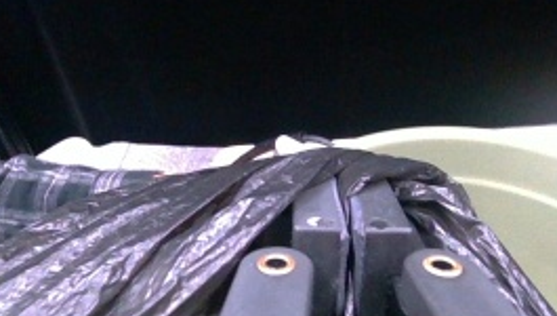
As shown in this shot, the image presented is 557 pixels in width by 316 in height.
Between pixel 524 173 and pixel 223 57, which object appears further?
pixel 223 57

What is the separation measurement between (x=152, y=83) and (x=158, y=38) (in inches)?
5.46

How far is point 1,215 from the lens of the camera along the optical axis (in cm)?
42.7

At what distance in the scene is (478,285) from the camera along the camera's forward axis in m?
0.064

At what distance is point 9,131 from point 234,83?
0.626 meters

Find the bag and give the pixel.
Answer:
[104,255]

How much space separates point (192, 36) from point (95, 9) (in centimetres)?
25.4

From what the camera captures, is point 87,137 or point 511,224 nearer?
point 511,224

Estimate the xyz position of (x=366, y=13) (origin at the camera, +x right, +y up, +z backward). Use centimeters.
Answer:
(21.9, 35.7, -112.5)

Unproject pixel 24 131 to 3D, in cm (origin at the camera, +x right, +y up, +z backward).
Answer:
(-72.4, 7.5, -130.7)

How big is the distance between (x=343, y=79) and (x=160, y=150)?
0.597 meters

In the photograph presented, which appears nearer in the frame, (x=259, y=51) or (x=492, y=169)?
(x=492, y=169)

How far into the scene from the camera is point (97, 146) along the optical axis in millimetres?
1450

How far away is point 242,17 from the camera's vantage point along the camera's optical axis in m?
1.152

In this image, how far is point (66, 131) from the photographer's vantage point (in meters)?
1.414

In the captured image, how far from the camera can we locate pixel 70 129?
1416mm

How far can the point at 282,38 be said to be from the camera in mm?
1178

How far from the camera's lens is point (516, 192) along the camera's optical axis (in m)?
0.256
